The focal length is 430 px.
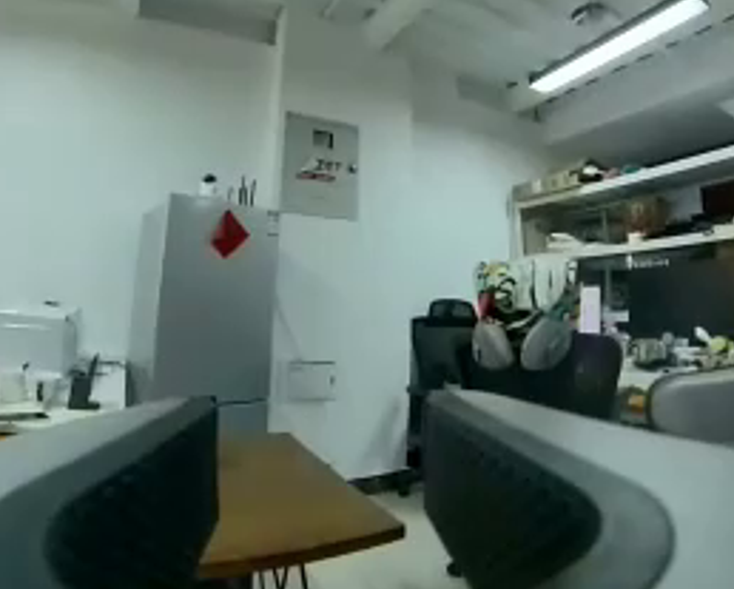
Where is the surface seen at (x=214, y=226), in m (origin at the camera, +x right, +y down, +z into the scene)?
(-0.603, -0.256, 1.620)

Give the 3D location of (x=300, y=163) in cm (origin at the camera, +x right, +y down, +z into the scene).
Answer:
(-34.9, -68.4, 216.6)

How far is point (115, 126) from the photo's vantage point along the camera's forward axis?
1.854m

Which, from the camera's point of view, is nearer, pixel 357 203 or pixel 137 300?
pixel 137 300

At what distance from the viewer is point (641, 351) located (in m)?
1.987

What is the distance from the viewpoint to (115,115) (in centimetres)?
185.0

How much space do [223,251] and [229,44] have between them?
1409mm

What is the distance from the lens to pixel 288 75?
2.112m

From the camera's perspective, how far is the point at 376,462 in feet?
8.000

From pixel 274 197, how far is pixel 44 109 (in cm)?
131.4

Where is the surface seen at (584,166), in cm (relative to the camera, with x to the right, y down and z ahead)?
(150.3, -80.2, 271.7)

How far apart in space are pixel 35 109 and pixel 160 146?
70.0 cm

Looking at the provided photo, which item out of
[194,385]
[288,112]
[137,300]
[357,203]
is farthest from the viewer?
[357,203]

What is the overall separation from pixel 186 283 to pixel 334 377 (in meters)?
0.996

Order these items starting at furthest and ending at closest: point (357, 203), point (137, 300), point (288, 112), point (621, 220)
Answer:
point (621, 220)
point (357, 203)
point (288, 112)
point (137, 300)

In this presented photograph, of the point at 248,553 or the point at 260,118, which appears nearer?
the point at 248,553

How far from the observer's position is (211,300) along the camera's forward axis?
1.626 metres

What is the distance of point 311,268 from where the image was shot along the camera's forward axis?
7.265 feet

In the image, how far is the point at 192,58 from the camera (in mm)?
2033

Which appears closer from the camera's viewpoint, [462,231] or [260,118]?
[260,118]

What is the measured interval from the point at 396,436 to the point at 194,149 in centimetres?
195.0

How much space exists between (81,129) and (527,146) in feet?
10.804

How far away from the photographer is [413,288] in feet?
8.535
